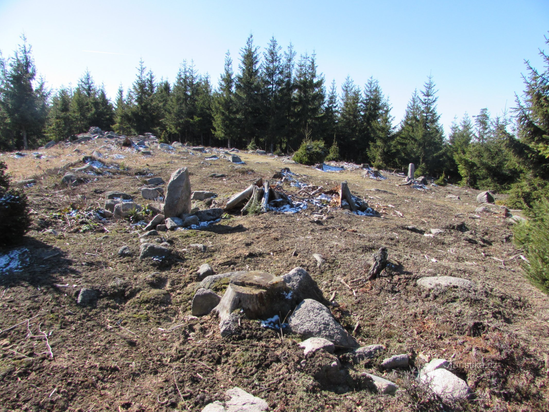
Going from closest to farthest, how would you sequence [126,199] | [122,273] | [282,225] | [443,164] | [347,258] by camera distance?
[122,273] < [347,258] < [282,225] < [126,199] < [443,164]

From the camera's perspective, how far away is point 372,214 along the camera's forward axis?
8555mm

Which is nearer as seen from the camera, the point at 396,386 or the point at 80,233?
the point at 396,386

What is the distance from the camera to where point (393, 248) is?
5527 mm

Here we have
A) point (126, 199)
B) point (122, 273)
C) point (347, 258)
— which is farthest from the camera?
point (126, 199)

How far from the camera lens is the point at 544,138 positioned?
10922 millimetres

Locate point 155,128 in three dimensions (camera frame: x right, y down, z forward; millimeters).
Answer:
(-13828, -8985, 35312)

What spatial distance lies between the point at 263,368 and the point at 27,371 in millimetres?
1874

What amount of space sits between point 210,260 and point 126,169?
935cm

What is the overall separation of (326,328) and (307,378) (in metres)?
0.62

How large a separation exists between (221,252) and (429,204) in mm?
8547

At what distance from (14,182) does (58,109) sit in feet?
95.1

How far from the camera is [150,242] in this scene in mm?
5121

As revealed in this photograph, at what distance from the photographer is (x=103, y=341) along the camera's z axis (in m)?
2.86

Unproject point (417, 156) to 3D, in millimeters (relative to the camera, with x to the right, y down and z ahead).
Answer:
(13171, -4577, 28172)

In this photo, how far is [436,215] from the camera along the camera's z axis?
9023 millimetres

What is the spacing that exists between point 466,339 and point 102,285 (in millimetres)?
4081

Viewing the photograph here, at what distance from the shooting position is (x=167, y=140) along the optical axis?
109 ft

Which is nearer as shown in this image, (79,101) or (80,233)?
(80,233)

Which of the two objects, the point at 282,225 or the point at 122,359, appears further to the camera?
the point at 282,225

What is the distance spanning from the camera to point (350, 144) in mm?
34688

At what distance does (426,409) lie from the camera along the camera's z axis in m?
2.25

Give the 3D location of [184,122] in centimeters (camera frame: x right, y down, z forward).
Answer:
(-998, -925, 3369)
